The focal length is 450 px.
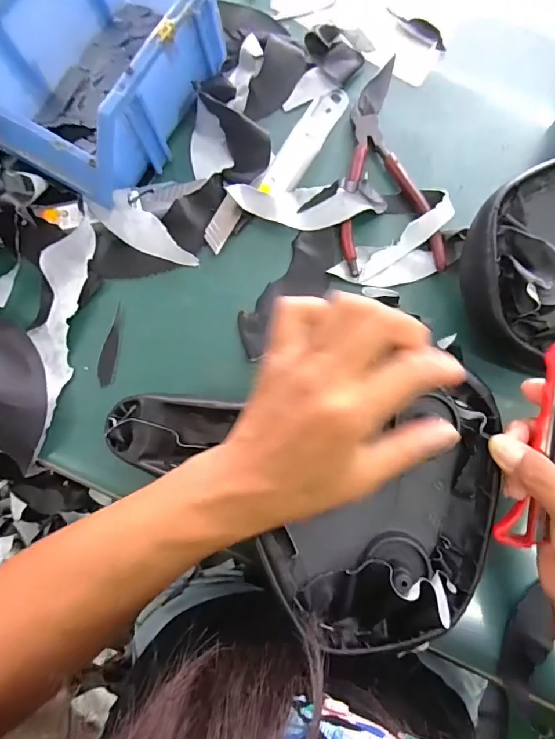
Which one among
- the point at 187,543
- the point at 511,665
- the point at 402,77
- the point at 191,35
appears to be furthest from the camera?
the point at 402,77

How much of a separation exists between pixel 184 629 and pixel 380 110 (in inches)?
18.77

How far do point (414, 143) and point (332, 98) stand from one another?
0.254ft

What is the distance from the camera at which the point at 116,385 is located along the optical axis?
1.134ft

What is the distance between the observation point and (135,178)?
14.37 inches

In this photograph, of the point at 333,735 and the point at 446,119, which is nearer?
the point at 333,735

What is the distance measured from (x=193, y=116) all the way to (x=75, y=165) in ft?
0.335

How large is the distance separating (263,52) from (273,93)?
0.094ft

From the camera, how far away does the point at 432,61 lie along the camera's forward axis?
1.234 ft

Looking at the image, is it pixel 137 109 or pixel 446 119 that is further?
pixel 446 119

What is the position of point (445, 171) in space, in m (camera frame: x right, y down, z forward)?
(0.138, -0.161, 0.357)

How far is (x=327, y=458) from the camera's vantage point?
20.3 centimetres

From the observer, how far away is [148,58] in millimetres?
308

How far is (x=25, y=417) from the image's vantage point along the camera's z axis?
1.091 ft

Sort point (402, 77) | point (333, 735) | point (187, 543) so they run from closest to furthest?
point (333, 735), point (187, 543), point (402, 77)

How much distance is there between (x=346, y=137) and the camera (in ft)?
1.213

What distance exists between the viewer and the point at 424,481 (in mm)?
278

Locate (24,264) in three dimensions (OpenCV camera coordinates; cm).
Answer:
(-18.9, -7.8, 35.9)

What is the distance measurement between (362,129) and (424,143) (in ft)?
0.175

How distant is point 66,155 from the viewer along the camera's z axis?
0.335 m

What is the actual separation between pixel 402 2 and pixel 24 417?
1.494 ft

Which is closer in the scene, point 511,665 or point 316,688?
point 316,688

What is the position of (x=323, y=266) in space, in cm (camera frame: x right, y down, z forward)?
(3.7, -7.9, 34.7)
